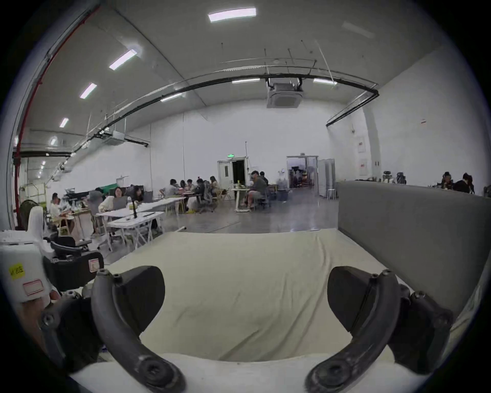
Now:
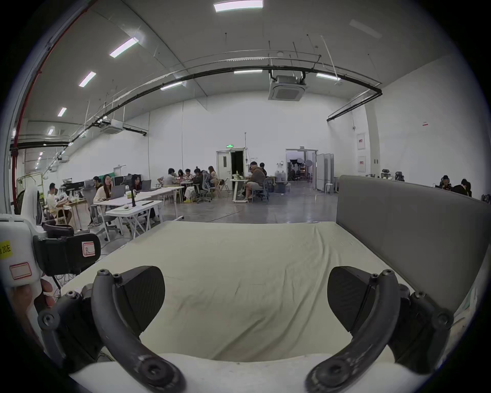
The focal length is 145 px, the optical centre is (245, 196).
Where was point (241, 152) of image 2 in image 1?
[242, 161]
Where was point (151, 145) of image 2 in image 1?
[152, 157]
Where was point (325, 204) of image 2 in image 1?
[328, 210]
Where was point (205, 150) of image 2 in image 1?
[207, 160]
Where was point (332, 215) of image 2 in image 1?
[334, 221]
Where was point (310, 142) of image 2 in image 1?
[310, 148]
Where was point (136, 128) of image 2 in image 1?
[138, 140]
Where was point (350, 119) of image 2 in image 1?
[349, 123]
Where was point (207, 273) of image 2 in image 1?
[207, 283]
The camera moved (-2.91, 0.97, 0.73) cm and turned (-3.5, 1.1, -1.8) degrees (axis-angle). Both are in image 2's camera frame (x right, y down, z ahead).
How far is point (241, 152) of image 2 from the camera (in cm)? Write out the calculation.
Same point in image 1: (242, 161)
Lens distortion: small
Corrected for the turn = (242, 161) rotated by (3.5, -1.1, 1.8) degrees = (240, 151)
Disparity in x = 240 - 241 = -1 px, too small to triangulate
Estimated depth ≈ 709.0 cm
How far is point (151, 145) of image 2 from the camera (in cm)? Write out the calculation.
Same point in image 1: (152, 157)
Lens distortion: too large to triangulate
Estimated depth ≈ 725.0 cm
